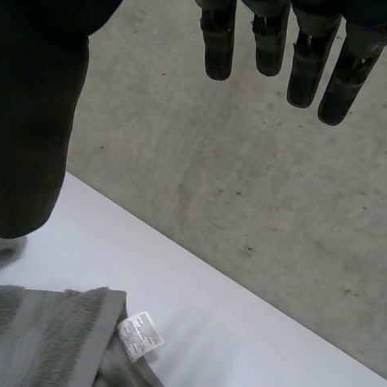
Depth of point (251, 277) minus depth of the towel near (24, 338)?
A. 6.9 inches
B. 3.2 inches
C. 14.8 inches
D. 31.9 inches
C
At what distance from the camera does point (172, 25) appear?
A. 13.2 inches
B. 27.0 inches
B
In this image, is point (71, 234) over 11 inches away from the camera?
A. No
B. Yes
B
